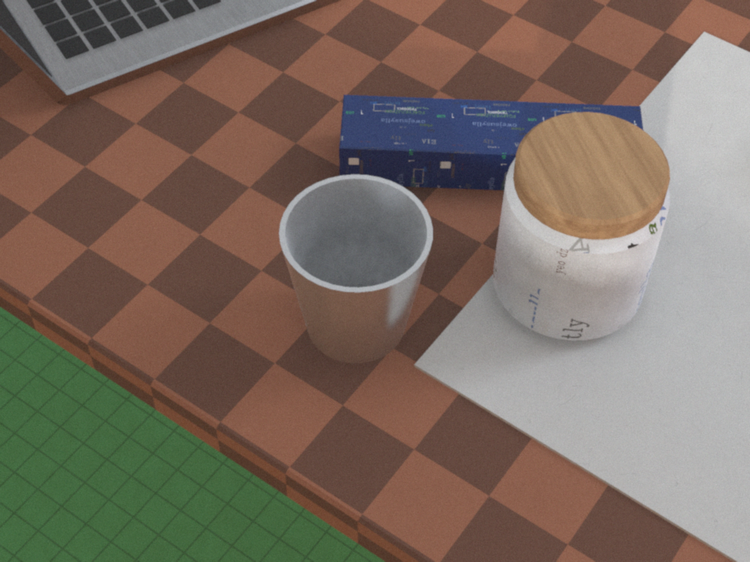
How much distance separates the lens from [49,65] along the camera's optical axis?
81.2 centimetres

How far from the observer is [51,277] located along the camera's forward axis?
722 millimetres

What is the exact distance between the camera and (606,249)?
0.632 metres

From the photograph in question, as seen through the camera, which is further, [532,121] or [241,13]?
[241,13]

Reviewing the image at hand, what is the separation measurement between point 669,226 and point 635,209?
0.134 metres

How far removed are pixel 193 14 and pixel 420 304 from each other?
272mm

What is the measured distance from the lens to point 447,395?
26.66 inches

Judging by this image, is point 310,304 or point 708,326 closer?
point 310,304

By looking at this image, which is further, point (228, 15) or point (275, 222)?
point (228, 15)

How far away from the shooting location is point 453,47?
845 millimetres

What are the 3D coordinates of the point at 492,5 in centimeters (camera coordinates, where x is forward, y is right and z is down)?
(87.2, 8.0, -18.8)

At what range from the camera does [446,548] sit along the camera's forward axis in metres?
0.623

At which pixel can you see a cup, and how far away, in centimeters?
(356,253), 70.2 centimeters

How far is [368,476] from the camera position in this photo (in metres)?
0.647

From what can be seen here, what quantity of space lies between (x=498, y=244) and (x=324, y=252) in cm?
9.4

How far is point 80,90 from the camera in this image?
2.629 feet

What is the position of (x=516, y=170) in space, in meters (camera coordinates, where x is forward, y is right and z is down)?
(0.641, 0.071, -0.055)

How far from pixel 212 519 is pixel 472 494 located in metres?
1.009
